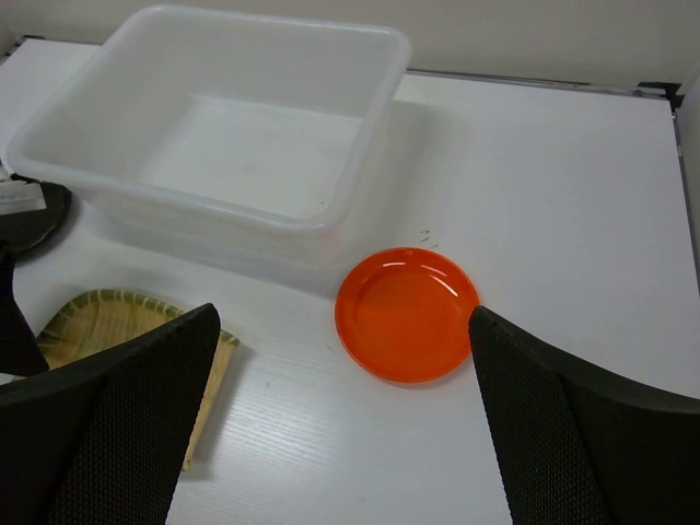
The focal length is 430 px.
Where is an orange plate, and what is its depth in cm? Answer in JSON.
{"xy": [407, 301], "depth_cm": 46.0}
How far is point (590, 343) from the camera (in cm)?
42.5
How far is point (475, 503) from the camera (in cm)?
36.5
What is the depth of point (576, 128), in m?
0.574
